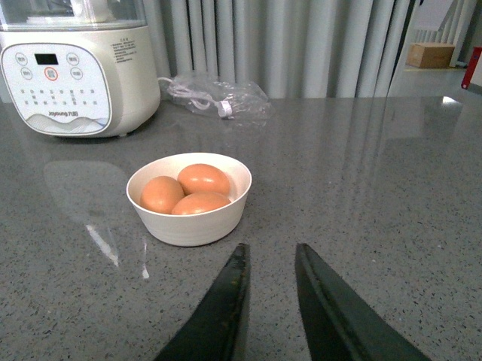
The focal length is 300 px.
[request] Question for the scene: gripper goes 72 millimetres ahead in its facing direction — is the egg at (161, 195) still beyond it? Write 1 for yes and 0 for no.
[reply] 1
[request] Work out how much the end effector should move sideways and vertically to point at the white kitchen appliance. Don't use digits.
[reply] two hundred thirty-three millimetres to the left, thirteen millimetres up
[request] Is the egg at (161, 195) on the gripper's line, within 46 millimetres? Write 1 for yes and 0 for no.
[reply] 0
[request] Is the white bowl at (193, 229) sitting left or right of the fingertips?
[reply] left
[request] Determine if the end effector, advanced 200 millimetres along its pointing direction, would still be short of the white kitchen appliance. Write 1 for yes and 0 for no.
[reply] 1
